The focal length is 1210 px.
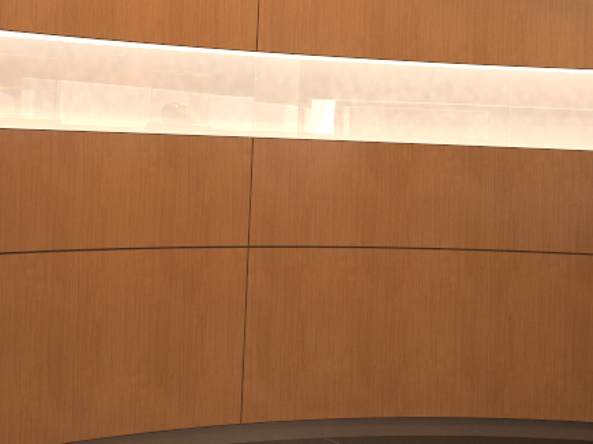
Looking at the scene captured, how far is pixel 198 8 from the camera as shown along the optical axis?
18.1 feet

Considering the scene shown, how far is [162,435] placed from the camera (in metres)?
5.70

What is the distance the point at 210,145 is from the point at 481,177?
1.36 meters

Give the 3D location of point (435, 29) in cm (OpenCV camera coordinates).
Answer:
(68, -95, 588)

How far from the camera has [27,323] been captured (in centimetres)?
521

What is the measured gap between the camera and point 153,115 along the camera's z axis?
5.47m

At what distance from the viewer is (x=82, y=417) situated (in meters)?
5.42

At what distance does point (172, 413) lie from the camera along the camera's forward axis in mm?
5649

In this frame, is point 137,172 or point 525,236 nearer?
point 137,172

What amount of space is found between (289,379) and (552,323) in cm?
133

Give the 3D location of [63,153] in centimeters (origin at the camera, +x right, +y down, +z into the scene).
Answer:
(-99, -30, 524)

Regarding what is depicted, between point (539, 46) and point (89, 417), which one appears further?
point (539, 46)

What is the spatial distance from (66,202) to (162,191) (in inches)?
18.2

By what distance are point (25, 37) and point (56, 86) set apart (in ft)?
0.82

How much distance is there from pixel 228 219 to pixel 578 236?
1.74 meters

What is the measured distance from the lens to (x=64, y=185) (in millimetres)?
5261

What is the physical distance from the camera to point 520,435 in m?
6.10

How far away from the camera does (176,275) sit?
5598 mm

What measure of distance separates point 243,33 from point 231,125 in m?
0.44

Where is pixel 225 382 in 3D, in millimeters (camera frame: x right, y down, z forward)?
(-325, 740, 5753)

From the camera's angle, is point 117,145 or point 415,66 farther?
point 415,66
